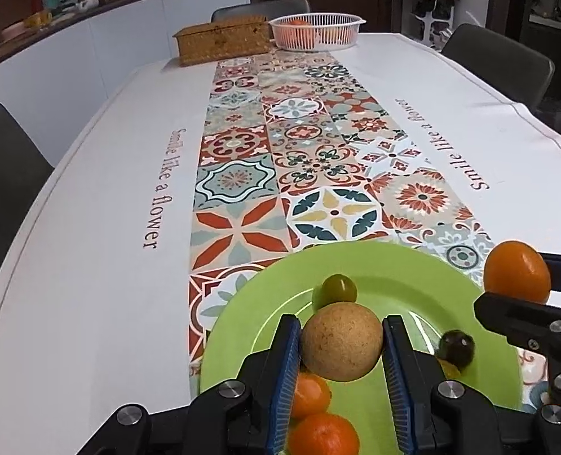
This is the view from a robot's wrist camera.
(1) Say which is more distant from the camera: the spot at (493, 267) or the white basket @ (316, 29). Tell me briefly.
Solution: The white basket @ (316, 29) is further.
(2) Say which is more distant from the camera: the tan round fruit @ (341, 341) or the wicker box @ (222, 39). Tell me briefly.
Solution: The wicker box is further.
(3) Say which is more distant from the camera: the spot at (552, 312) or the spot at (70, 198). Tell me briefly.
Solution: The spot at (70, 198) is further.
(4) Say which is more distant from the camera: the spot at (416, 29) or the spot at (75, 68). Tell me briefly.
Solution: The spot at (416, 29) is further.
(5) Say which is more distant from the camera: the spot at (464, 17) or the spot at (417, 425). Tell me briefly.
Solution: The spot at (464, 17) is further.
